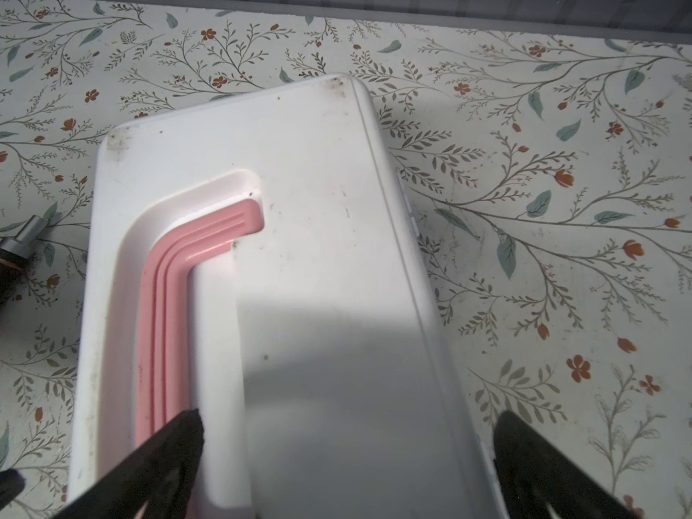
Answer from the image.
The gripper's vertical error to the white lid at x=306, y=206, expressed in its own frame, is 0.05 meters up.
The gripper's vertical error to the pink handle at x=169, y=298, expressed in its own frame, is 0.02 meters up.
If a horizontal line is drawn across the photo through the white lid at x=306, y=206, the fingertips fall below it.
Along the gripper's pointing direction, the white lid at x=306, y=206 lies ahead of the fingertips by 0.06 meters.
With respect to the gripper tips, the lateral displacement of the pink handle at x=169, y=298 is 0.07 meters to the left.
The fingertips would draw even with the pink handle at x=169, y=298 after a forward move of 0.04 meters.
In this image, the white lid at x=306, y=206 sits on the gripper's left.
